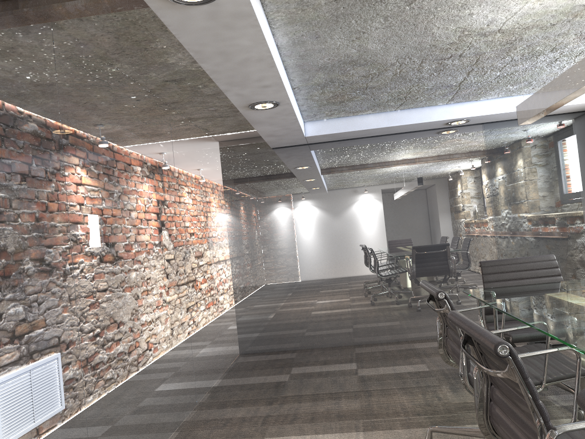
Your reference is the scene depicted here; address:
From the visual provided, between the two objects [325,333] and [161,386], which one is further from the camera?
[325,333]

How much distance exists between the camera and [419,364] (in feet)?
13.3

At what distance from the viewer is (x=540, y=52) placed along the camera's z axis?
3.32 meters

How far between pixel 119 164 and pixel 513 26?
2.29 m

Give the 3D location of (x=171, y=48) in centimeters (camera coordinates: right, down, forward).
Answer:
(-63, -88, 262)

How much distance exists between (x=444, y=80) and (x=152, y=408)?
2960 mm

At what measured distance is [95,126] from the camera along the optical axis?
8.17 feet

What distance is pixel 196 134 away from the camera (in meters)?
4.33

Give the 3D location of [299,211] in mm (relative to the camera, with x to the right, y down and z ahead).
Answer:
(71, -77, 5034)

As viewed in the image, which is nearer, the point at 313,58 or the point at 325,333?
the point at 313,58

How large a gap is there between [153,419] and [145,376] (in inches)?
10.3

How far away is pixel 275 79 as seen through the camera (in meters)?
2.86

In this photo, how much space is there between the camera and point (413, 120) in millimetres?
4539

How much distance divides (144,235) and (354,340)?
271cm

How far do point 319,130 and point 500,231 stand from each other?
1971 mm

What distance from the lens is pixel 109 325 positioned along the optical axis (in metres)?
2.42

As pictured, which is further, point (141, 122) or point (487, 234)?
point (487, 234)

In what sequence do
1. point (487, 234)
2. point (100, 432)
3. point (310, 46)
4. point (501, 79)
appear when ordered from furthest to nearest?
point (487, 234) → point (501, 79) → point (310, 46) → point (100, 432)

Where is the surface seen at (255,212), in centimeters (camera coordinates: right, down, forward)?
(-38, -7, 508)

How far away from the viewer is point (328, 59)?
119 inches

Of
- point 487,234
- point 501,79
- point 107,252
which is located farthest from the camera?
point 487,234

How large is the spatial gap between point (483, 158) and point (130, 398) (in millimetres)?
3824

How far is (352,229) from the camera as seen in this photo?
4981 mm
